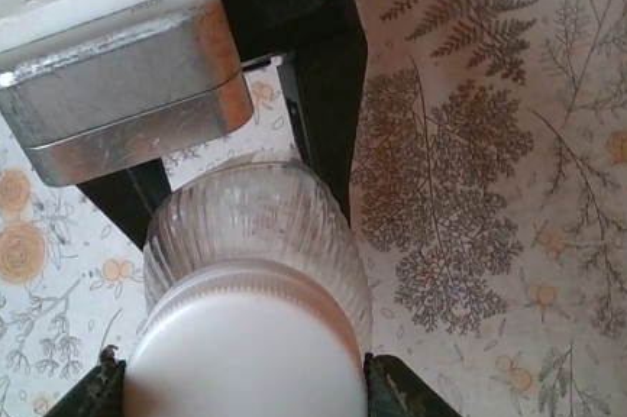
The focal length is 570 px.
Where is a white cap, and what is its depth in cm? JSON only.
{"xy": [246, 393], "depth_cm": 8.5}
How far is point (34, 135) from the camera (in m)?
0.093
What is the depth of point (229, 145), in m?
0.345
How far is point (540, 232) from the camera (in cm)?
30.7
